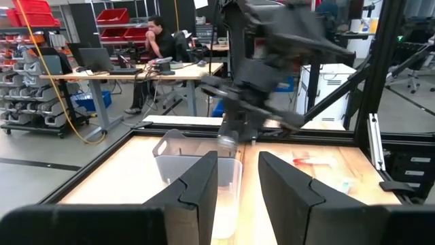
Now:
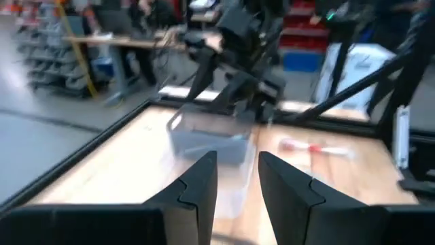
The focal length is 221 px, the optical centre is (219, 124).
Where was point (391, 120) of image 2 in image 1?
[365, 127]
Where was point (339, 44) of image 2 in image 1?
[309, 65]
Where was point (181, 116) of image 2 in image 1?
[166, 141]
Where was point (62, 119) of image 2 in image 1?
[40, 159]
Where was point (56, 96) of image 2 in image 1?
[32, 136]
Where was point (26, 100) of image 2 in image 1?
[1, 143]
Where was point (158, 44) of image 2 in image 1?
[138, 76]
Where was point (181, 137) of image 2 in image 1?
[168, 162]
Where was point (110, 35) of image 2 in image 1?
[89, 70]
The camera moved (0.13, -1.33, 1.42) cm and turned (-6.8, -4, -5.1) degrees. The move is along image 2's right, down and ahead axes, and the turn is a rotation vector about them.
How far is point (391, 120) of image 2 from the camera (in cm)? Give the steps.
Same point in image 1: (365, 127)
Lens distortion: small
Corrected for the turn = (365, 127) rotated by (6.8, 4, 5.1) degrees = (389, 115)
Parallax in y = 115 − 120 = -5 px, too small to triangulate
Estimated depth ≈ 57.5 cm
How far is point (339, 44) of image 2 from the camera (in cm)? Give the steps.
Same point in image 1: (309, 65)
Lens distortion: small
Corrected for the turn = (309, 65) rotated by (6.8, 4, 5.1) degrees = (338, 43)
Parallax in x = 338 − 339 = -1 px, too small to triangulate
Estimated depth ≈ 183.3 cm
